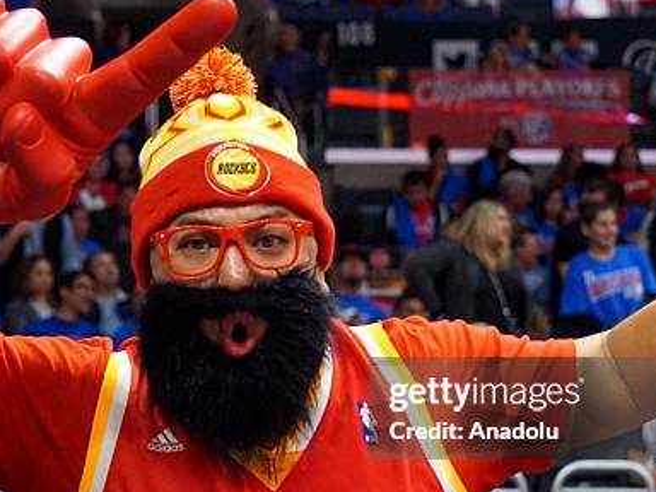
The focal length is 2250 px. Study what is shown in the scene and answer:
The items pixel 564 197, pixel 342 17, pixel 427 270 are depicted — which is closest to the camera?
pixel 427 270

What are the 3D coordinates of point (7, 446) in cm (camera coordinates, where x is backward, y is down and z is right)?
(-330, 30, -47)

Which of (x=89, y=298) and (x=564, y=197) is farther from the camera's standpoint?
(x=564, y=197)

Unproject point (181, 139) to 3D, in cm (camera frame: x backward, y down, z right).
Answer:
(-347, -16, -23)

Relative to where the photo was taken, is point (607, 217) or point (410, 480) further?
point (607, 217)

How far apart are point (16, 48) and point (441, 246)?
320 inches

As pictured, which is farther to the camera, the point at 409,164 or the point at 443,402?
the point at 409,164

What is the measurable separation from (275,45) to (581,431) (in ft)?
43.7

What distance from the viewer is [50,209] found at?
2.83 metres

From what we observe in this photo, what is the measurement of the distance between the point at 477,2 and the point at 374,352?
16.2 m

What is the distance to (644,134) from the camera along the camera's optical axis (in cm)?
1634

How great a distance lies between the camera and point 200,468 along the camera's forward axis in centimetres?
331

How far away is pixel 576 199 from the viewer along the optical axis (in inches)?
572

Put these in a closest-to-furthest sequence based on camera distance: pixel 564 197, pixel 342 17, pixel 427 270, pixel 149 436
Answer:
1. pixel 149 436
2. pixel 427 270
3. pixel 564 197
4. pixel 342 17

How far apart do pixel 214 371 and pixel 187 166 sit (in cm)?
33

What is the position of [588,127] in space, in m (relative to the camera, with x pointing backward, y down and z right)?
(-15.96, -0.84, 1.84)

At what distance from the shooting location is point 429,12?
18.5m

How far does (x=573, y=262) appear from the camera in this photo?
11.2m

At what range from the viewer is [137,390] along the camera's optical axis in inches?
133

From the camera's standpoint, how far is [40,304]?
1122 centimetres

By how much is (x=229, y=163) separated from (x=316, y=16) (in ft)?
47.3

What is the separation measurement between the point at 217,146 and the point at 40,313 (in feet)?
25.7

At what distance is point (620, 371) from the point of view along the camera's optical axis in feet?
10.8
